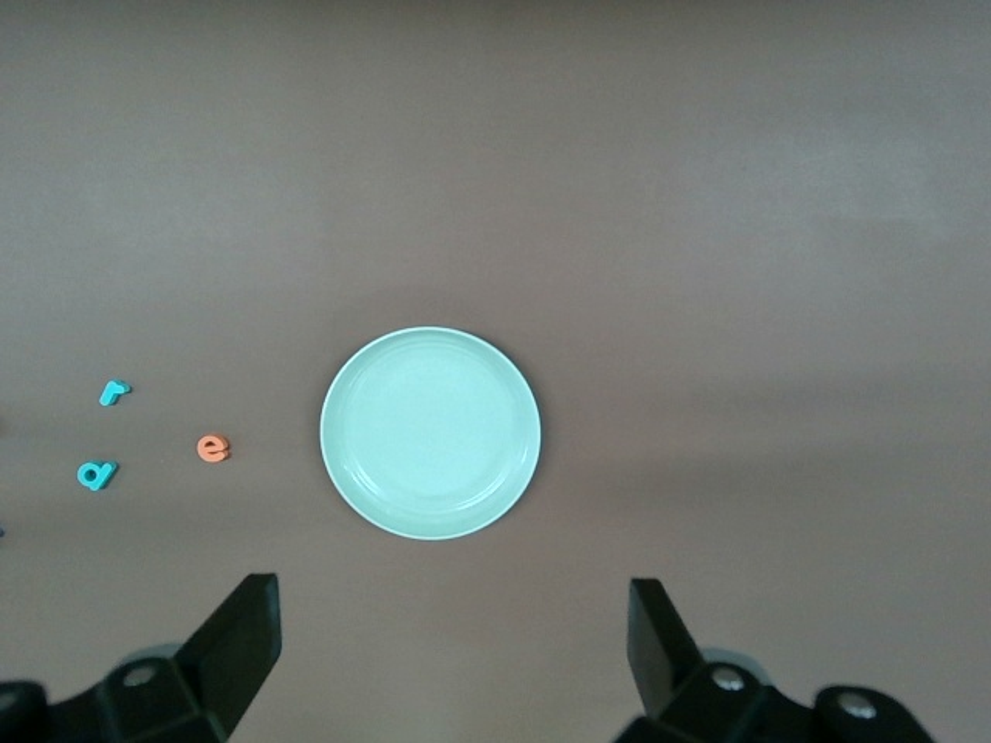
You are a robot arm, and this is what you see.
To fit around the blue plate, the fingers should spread twenty centimetres.
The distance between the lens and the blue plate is fifty-six centimetres.
